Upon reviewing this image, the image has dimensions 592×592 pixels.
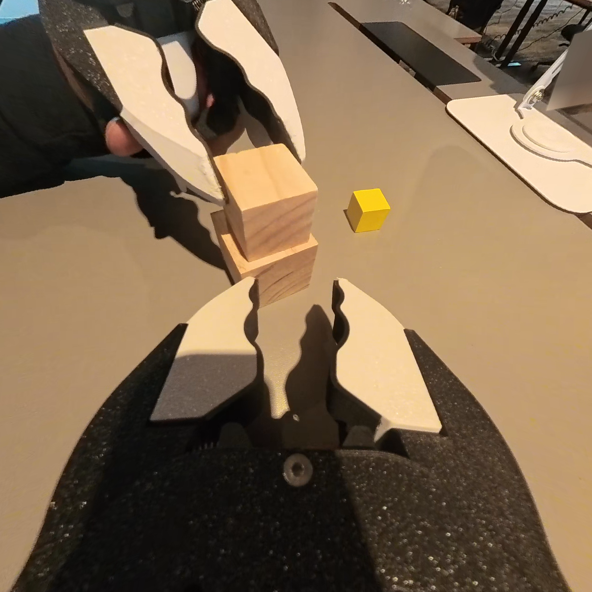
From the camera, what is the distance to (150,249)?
19.9 cm

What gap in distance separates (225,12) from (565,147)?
0.401 metres

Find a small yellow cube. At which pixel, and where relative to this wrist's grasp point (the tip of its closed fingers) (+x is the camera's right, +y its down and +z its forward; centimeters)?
[368,210], offset (6.0, -6.0, 6.1)

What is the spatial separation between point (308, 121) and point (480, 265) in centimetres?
25.4

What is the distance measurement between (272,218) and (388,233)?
0.483ft

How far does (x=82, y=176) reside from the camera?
0.234m

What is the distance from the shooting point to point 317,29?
0.451 meters

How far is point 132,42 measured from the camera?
0.377ft

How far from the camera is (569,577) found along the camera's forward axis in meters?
0.124

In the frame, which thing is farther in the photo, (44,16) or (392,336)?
(44,16)

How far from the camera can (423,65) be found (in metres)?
0.411

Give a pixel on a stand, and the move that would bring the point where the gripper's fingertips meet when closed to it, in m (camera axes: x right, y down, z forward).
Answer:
[528,134], offset (0.287, -0.188, 0.163)

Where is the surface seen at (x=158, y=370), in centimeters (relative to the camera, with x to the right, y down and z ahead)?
(-4.0, 2.2, 7.3)

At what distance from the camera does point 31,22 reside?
17.1 cm

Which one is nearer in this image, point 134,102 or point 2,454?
point 134,102

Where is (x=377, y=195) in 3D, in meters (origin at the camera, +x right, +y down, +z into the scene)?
(0.070, -0.086, 0.213)

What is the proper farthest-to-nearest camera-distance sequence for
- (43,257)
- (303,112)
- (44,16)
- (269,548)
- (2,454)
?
(303,112) → (43,257) → (2,454) → (44,16) → (269,548)

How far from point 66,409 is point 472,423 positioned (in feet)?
0.645

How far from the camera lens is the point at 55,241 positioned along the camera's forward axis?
7.72 inches

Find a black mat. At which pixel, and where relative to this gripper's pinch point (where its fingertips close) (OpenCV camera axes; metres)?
(416, 54), offset (0.210, -0.408, 0.288)
